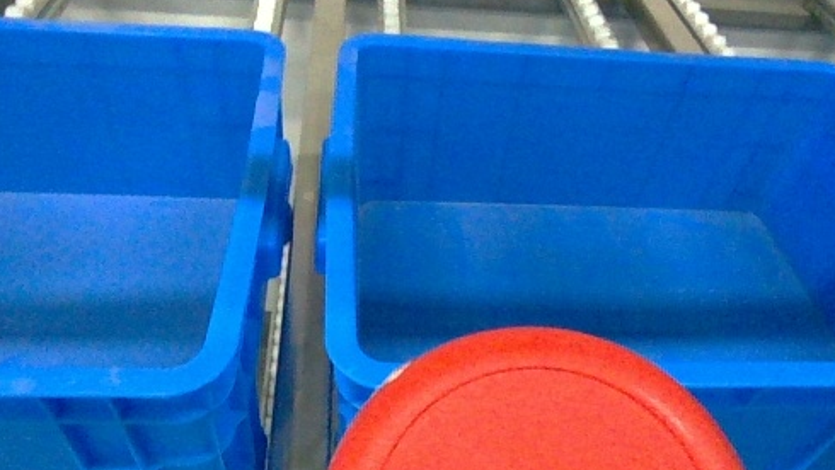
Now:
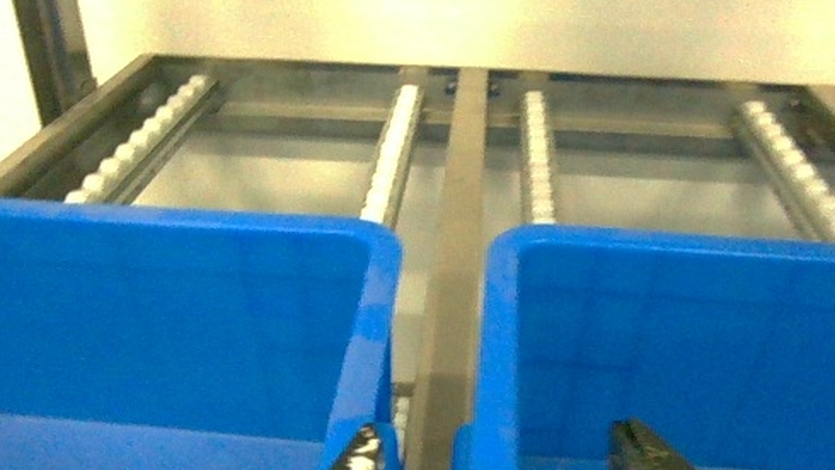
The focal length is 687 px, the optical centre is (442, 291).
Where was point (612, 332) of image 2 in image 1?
[421, 107]
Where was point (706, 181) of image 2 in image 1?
[532, 34]
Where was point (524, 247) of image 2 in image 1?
[361, 46]
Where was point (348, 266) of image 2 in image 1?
[251, 63]
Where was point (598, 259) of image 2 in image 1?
[408, 56]
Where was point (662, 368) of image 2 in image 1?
[454, 132]
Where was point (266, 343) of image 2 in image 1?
[196, 121]
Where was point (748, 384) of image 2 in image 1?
[508, 141]
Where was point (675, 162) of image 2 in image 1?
[509, 17]
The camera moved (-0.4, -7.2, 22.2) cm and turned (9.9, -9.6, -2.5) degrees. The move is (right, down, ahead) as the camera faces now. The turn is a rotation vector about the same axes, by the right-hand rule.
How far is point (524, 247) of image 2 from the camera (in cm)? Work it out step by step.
Match in image 1: (361, 46)
Lens distortion: small
Without the rotation = (361, 46) rotated by (-9.9, 9.6, 2.5) degrees = (485, 174)
Shift in y = 174 - 247 = -73 px
Pixels from centre = 174 - 291 = -117 px
Depth = (focal length * move down - pixels from centre * move ahead) / shift = (687 * (-7.2) - (-117) * 22.2) / (-73) = (-4946.4 - (-2597.4)) / (-73) = -2349 / (-73) = 32.2 cm
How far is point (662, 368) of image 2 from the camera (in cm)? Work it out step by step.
Match in image 1: (454, 132)
Lens distortion: small
Without the rotation = (454, 132) rotated by (-9.9, 9.6, 2.5) degrees = (573, 255)
Shift in y = 255 - 368 = -113 px
Pixels from centre = 255 - 291 = -36 px
Depth = (focal length * move down - pixels from centre * move ahead) / shift = (687 * (-7.2) - (-36) * 22.2) / (-113) = (-4946.4 - (-799.2)) / (-113) = -4147.2 / (-113) = 36.7 cm
